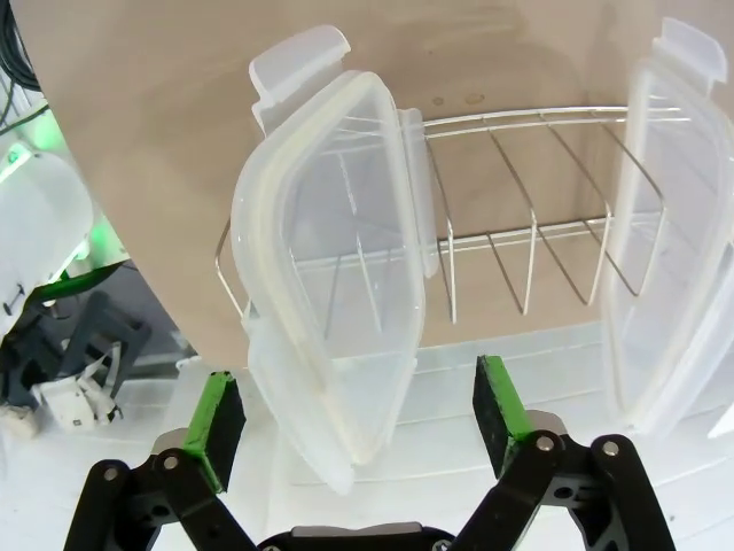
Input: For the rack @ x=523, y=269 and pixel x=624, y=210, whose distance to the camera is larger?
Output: The rack @ x=523, y=269.
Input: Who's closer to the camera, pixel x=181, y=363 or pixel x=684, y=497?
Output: Pixel x=684, y=497.
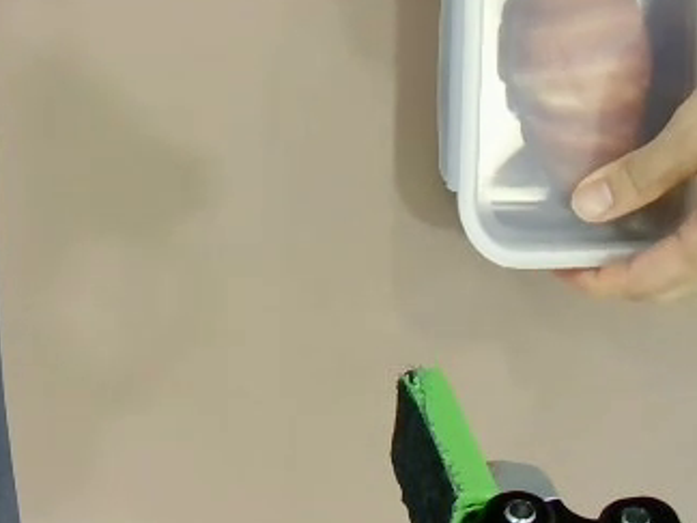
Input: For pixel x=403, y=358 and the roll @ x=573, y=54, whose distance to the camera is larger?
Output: Pixel x=403, y=358.
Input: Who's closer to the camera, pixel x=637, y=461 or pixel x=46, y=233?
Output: Pixel x=46, y=233.
